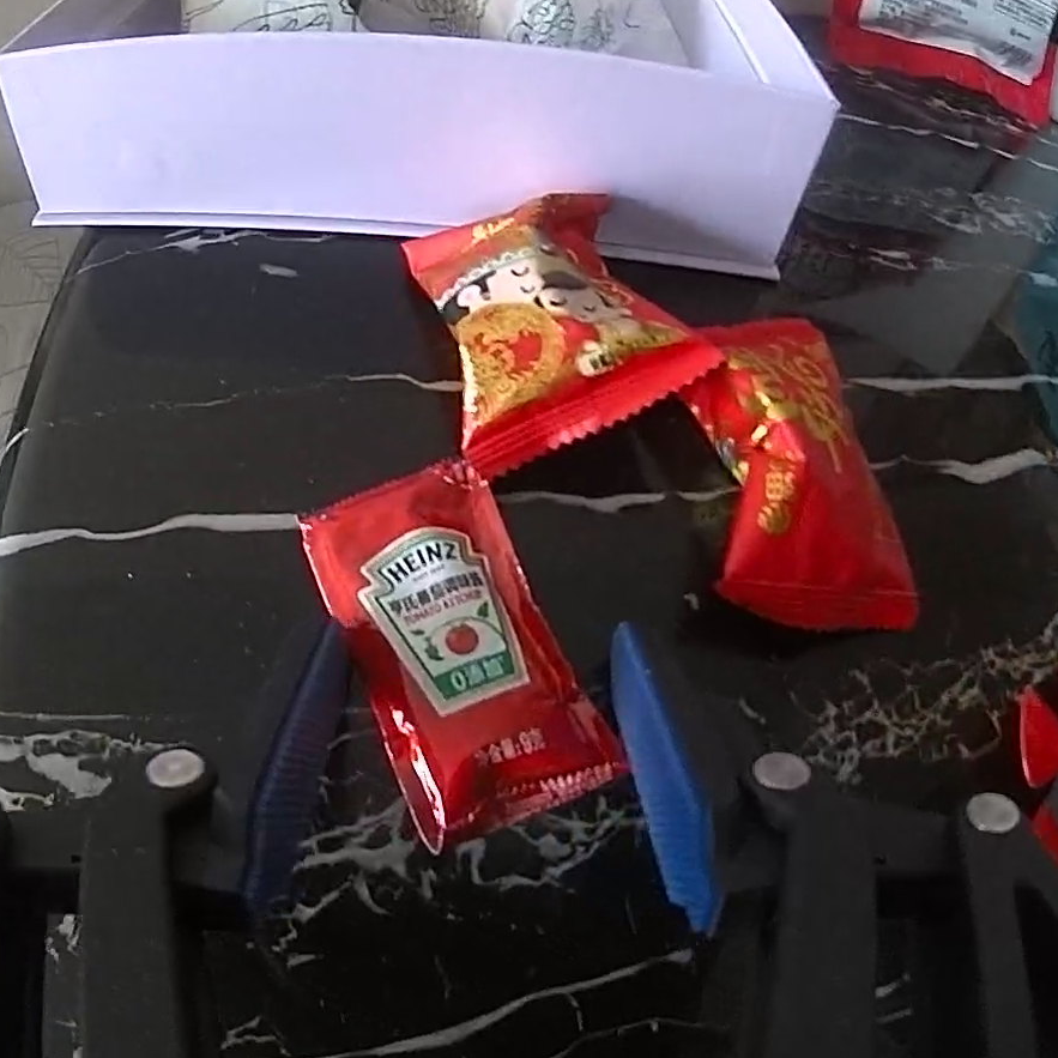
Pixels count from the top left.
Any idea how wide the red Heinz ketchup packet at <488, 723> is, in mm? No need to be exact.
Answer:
Roughly 32 mm.
